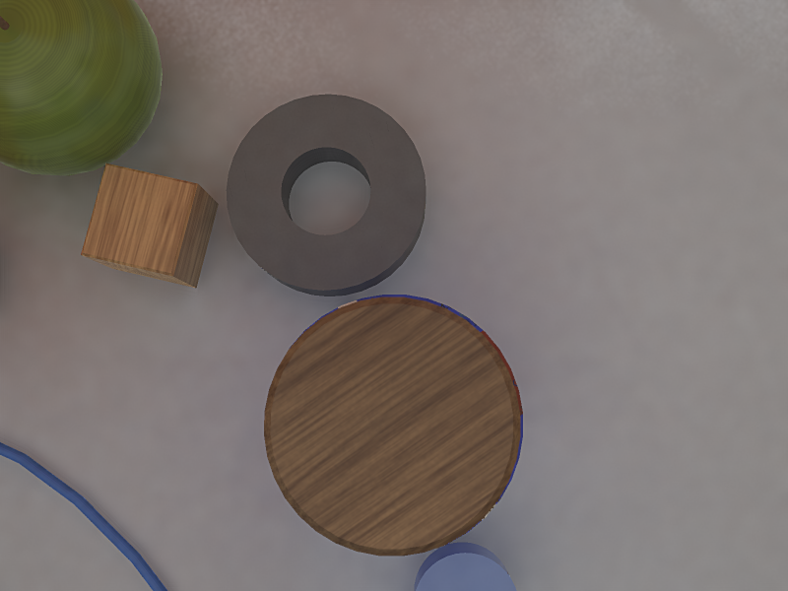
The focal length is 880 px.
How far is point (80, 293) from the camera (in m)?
0.330
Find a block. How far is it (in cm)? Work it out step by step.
Location: (150, 226)
Edge pixels: (92, 210), (208, 239)
Size in the image = √((208 - 92)² + (239 - 210)²) = 120 px
True size ≈ 4.2 cm
Distance from the camera = focal length × true size / size in the image = 880 × 4.2 / 120 = 30.8 cm
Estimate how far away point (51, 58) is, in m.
0.272
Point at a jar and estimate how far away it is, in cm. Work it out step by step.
Location: (393, 425)
Edge pixels: (393, 295), (393, 556)
Size in the image = 556 - 295 = 261 px
True size ≈ 6.5 cm
Distance from the camera = focal length × true size / size in the image = 880 × 6.5 / 261 = 21.9 cm
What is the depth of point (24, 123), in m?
0.278
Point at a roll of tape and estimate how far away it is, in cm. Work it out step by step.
Location: (305, 147)
Edge pixels: (256, 123), (399, 266)
Size in the image = √((399 - 256)² + (266 - 123)²) = 202 px
True size ≈ 7.3 cm
Distance from the camera = focal length × true size / size in the image = 880 × 7.3 / 202 = 31.8 cm
